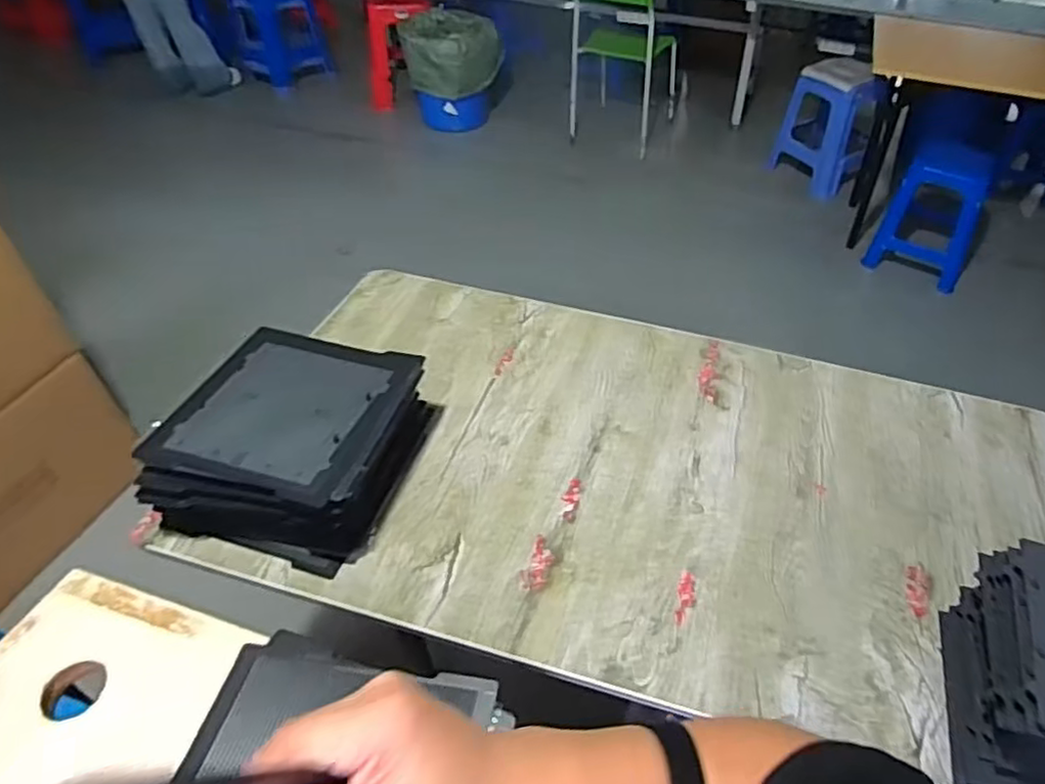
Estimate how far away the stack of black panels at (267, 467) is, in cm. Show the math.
Edge pixels: (153, 425), (391, 497)
Physical size ≈ 31.3 cm
Apparent size = √((391 - 153)² + (497 - 425)²) = 249 px
Focal length ≈ 660 px
Distance from the camera = focal length × physical size / apparent size = 660 × 31.3 / 249 = 83.0 cm
